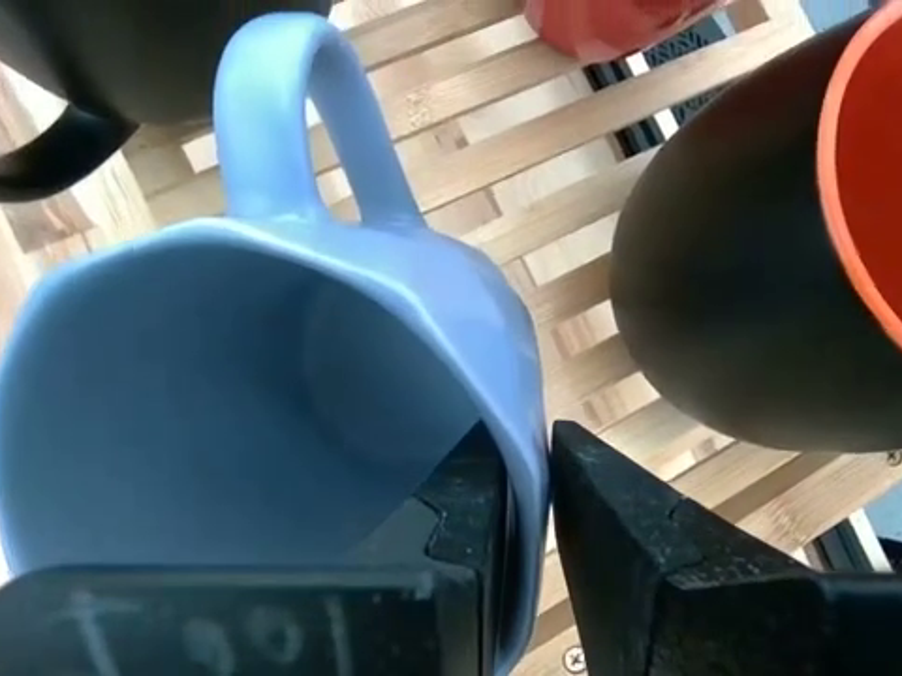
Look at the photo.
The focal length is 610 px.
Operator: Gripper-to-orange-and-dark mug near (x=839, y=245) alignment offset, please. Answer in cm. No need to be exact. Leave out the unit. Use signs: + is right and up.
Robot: +6, +3
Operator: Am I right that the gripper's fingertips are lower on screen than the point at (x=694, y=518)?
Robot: no
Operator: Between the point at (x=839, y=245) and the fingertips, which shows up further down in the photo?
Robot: the fingertips
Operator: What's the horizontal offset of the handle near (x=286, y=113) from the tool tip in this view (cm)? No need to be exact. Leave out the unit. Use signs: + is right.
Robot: -4
